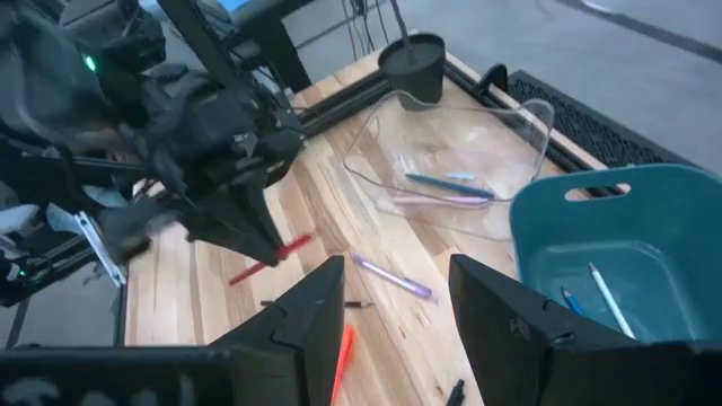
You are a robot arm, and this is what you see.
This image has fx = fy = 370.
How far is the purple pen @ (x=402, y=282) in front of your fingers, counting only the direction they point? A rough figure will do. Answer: 329 mm
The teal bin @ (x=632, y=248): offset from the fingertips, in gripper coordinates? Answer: 303 mm to the right, then 140 mm down, then 282 mm forward
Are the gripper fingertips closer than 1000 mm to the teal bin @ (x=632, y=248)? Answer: yes
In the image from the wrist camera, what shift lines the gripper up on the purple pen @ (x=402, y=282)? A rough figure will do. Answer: 43 mm to the right, then 215 mm down
